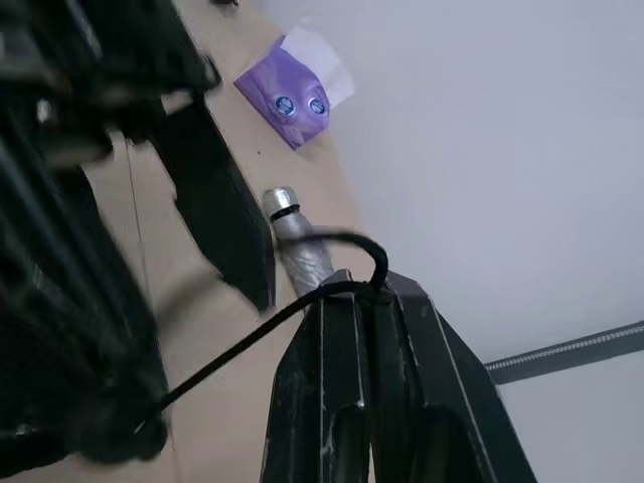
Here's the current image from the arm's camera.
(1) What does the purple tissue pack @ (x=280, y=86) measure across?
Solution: The purple tissue pack @ (x=280, y=86) measures 4.2 in across.
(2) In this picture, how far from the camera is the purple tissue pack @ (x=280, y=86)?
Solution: Along the camera's viewing axis, the purple tissue pack @ (x=280, y=86) is 18.1 in out.
